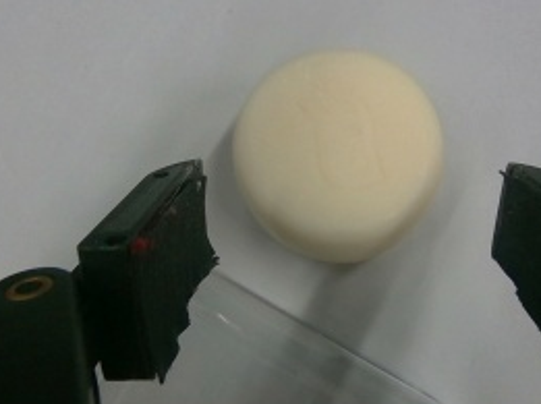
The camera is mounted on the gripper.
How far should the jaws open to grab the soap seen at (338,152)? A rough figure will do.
Around 6cm
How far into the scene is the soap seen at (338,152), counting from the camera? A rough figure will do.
Around 13cm
